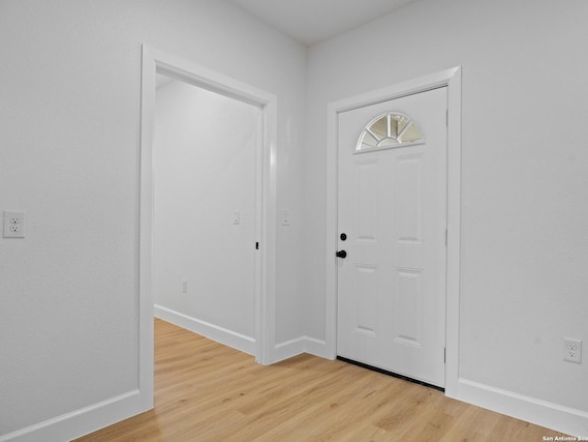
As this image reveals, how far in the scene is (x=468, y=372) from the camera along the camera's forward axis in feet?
7.49

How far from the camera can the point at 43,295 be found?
1822 mm

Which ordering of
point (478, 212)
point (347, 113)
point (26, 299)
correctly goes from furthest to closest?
point (347, 113), point (478, 212), point (26, 299)

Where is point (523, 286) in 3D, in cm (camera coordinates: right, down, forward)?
(134, 38, 209)

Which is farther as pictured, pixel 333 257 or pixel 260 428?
pixel 333 257

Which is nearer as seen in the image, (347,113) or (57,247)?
(57,247)

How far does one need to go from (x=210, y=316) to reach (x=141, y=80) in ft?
7.48

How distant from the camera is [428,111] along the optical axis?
253 centimetres

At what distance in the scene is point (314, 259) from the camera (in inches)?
126

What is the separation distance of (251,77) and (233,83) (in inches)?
8.7

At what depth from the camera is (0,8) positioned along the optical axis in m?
1.71

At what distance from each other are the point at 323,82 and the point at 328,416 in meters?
2.58

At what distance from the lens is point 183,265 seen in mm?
4035

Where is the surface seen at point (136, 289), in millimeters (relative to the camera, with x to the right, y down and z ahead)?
(-928, 403, 2164)

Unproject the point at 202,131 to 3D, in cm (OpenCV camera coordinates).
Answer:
(-97, -94, 384)

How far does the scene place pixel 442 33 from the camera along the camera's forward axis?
245 cm

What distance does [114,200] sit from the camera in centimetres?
208

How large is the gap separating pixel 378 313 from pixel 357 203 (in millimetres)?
876

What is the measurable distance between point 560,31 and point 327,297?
92.6 inches

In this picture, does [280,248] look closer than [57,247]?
No

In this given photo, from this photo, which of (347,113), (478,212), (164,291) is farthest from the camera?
(164,291)

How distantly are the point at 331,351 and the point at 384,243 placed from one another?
103 centimetres

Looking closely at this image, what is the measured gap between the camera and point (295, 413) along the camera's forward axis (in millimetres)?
2147
